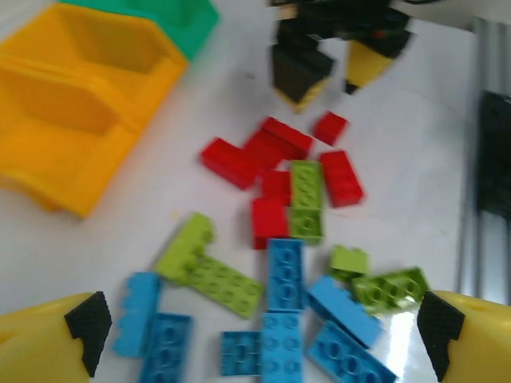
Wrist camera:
<question>Versus the blue brick @ (139, 305), is the blue lego @ (332, 303) further right or further left in the image?</question>
<answer>right</answer>
<question>To place the lime brick @ (231, 289) at the blue brick @ (139, 305), which direction across the image would it travel, left or right?</question>
<answer>left</answer>
<question>Does 0.21 metres of forward motion undershoot the blue brick @ (139, 305), in terms of where the gripper's fingertips end up?</question>
<answer>no</answer>
